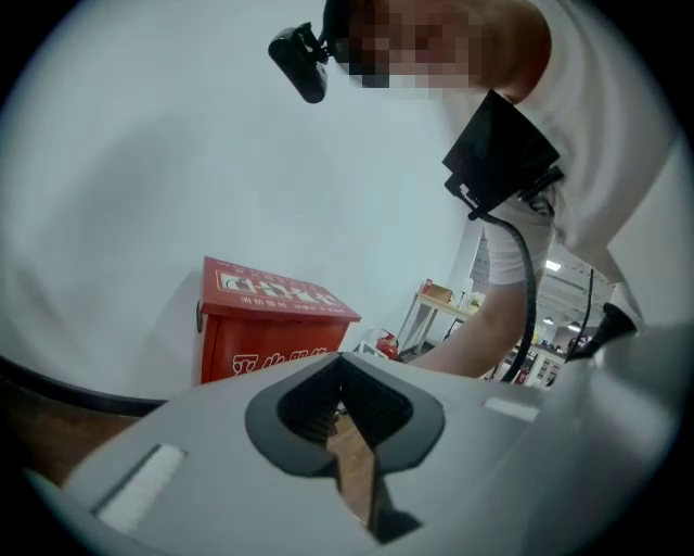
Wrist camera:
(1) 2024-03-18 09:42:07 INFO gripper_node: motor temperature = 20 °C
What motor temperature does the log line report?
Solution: 20 °C
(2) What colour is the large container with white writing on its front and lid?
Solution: Red
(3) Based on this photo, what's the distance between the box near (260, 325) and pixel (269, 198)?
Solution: 30.0cm
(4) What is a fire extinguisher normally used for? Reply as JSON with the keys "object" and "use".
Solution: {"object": "fire extinguisher", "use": "putting out small fires"}
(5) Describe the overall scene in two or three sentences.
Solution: A person in a pale short-sleeved top leans over the camera in an indoor room with a plain wall, and their face is pixelated. Dark gripper jaws are in the foreground, with a container marked with Chinese characters behind them. A table and ceiling lights can be seen in the background on the right.
